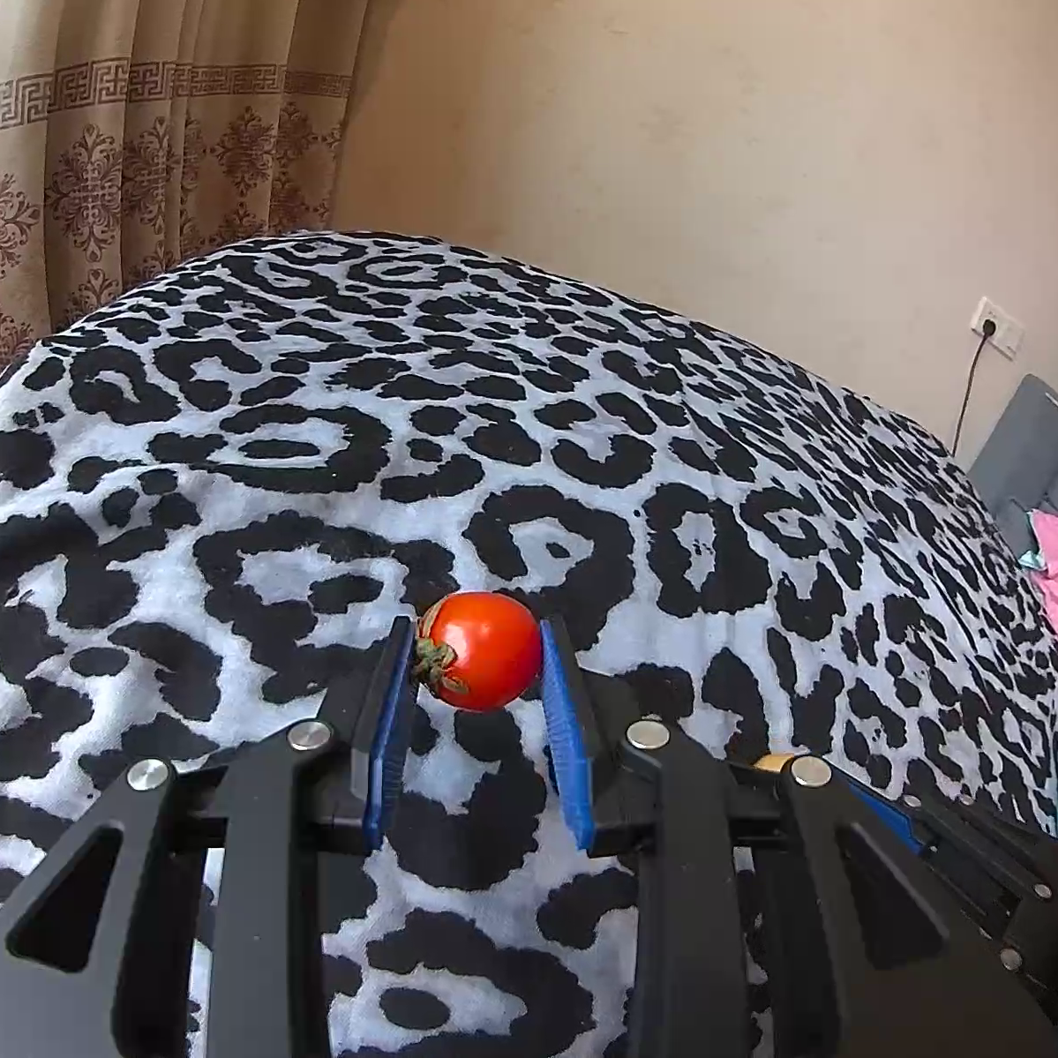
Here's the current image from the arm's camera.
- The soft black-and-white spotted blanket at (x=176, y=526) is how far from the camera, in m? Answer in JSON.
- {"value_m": 0.171}
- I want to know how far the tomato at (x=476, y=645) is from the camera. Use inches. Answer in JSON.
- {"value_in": 4.3}
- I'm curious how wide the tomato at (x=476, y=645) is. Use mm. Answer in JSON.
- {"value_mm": 27}
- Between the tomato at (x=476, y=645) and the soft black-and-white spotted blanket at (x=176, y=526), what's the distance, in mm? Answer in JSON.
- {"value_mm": 124}
